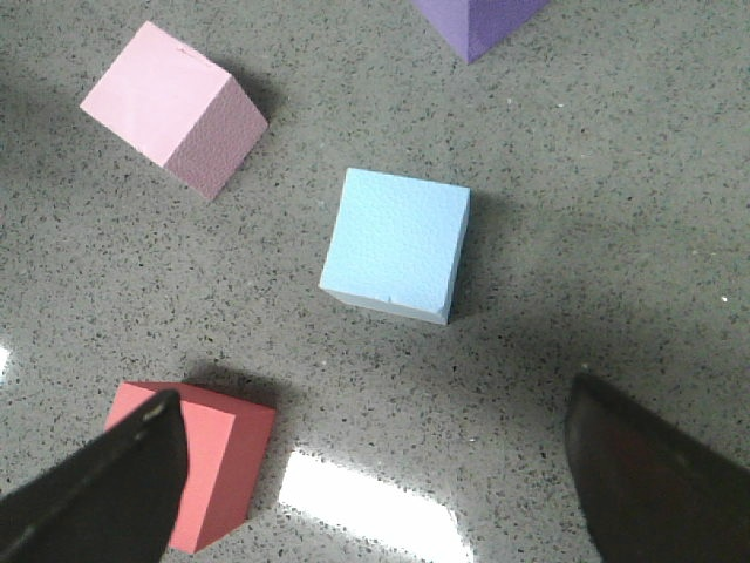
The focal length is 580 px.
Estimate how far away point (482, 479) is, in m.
0.30
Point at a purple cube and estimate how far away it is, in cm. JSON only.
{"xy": [472, 24], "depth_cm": 30.7}
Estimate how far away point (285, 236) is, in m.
0.34
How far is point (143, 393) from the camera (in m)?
0.27
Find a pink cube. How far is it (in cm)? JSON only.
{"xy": [162, 96], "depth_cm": 30.0}
